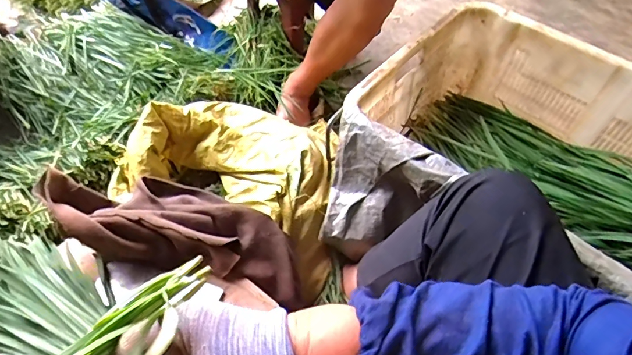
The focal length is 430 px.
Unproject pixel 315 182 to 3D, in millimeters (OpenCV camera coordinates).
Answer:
(-2, 9, 796)

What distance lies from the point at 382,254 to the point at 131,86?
0.807 m

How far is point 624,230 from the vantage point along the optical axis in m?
0.759

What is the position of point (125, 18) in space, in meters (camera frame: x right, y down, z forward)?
(-0.558, -0.466, 1.256)

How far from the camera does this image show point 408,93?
2.979ft

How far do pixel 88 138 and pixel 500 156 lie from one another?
2.899 feet

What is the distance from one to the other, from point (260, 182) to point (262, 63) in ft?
1.724

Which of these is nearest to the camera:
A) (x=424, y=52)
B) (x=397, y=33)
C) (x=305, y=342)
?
(x=305, y=342)

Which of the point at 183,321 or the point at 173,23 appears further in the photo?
the point at 173,23

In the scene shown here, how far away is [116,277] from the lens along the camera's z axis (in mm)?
637

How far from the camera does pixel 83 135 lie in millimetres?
945

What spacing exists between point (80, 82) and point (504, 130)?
1.054 metres

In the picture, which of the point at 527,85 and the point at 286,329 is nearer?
the point at 286,329

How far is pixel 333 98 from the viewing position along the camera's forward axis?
1.217m

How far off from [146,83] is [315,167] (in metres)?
0.591

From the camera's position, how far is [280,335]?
0.294 m

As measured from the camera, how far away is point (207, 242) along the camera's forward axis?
60.2cm

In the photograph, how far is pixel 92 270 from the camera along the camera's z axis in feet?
2.098

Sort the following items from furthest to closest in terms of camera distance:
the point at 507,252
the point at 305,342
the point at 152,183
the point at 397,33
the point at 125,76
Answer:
the point at 397,33 → the point at 125,76 → the point at 152,183 → the point at 507,252 → the point at 305,342

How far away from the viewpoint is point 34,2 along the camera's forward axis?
1.422 meters

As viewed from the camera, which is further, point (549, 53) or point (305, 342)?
point (549, 53)

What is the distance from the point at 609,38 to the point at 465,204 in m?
1.545

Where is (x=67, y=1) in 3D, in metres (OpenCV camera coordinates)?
(-0.762, -0.541, 1.316)
